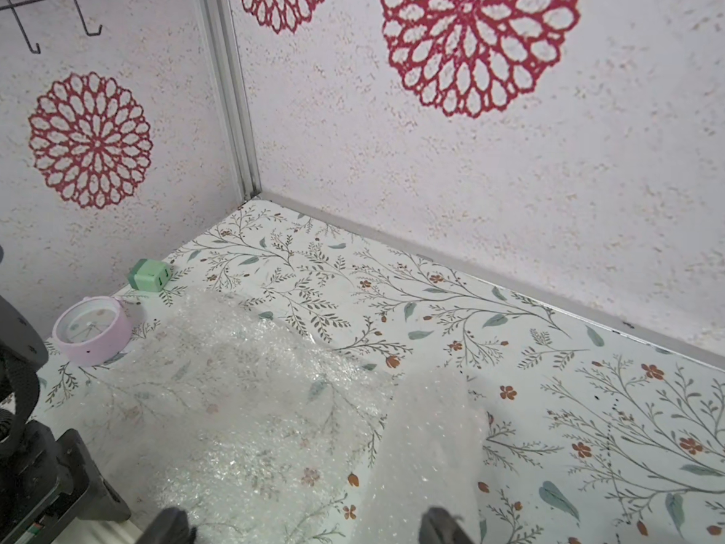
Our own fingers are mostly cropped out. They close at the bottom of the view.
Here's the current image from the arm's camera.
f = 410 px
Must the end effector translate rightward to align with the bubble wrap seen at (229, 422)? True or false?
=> False
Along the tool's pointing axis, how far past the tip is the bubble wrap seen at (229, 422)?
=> 26.8 cm
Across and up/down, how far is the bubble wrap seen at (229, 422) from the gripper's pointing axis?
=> 8.0 cm left, 21.1 cm down
